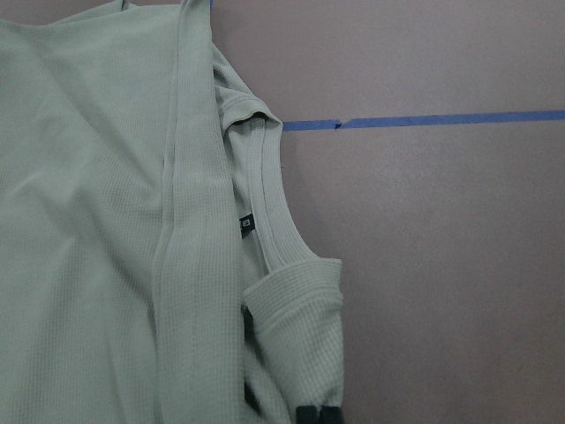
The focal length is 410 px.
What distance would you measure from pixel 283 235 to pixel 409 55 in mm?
230

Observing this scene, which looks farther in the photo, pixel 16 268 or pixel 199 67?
pixel 199 67

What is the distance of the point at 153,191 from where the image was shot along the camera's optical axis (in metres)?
0.298

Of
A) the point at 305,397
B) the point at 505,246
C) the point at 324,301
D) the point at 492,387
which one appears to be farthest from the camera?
the point at 505,246

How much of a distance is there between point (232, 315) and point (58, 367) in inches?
4.58

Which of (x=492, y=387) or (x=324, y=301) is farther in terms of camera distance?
(x=492, y=387)

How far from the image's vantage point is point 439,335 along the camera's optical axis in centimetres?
24.2

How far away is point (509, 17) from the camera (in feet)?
1.286

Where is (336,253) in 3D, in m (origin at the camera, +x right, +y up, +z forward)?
(0.036, -0.029, 0.274)

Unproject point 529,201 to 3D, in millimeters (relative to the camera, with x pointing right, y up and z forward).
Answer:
(172, 6, 285)

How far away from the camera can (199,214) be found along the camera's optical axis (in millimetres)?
261

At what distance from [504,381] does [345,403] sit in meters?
0.089

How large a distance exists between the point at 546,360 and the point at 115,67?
416 mm

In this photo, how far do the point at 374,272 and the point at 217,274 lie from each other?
103mm

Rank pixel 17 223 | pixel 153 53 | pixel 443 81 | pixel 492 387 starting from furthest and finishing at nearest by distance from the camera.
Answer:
pixel 153 53 > pixel 443 81 > pixel 17 223 > pixel 492 387

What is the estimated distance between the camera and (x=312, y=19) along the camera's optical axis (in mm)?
411

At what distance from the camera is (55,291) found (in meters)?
0.264

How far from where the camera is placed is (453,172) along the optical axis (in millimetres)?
301

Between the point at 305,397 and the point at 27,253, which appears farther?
the point at 27,253

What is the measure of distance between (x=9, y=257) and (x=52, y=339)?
0.078 m

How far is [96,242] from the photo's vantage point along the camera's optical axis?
282 millimetres

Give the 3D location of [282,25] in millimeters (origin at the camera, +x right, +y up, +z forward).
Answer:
(-1, 186, 409)

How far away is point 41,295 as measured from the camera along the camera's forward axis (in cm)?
26.6
